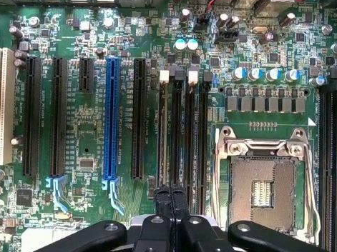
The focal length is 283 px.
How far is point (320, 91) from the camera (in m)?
0.21
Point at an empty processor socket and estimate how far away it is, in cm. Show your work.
Location: (263, 190)
Edges: (230, 191), (293, 195)
Span in the image = sqrt((293 - 230)^2 + (195 - 191)^2) = 63 px
True span ≈ 4.7 cm
Distance = focal length * true span / span in the image = 283 * 4.7 / 63 = 21.1 cm
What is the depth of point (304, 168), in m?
0.21
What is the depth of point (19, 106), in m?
0.22
